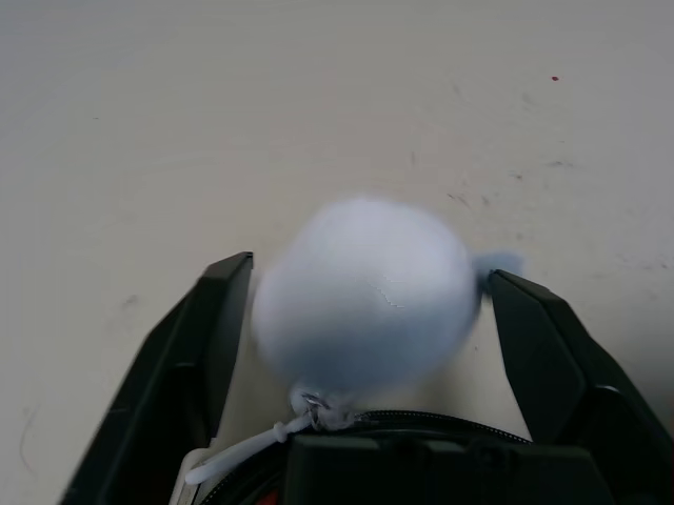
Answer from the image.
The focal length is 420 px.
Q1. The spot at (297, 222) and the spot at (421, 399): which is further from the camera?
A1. I'd go with the spot at (297, 222).

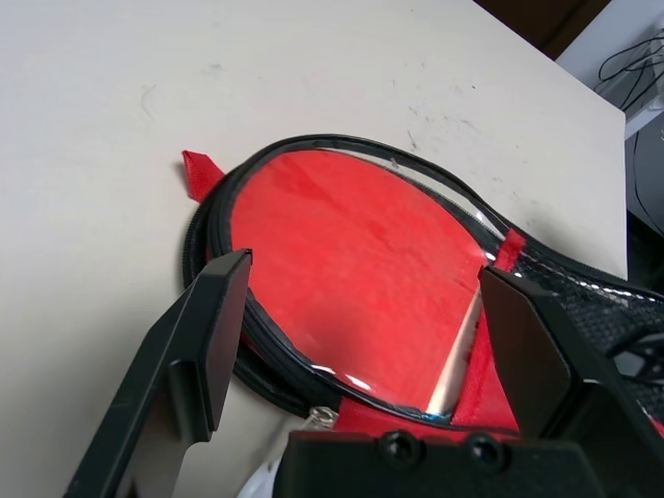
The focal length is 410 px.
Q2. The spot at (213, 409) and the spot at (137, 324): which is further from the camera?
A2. I'd go with the spot at (137, 324).

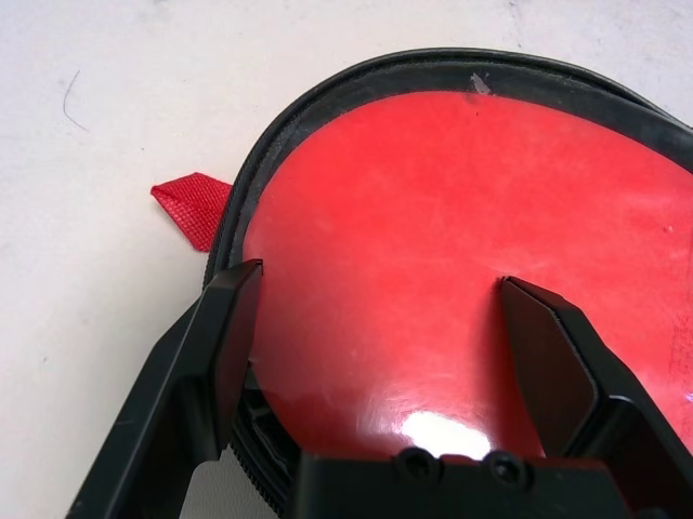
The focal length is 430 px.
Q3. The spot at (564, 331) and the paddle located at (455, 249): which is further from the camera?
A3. I'd go with the paddle located at (455, 249).

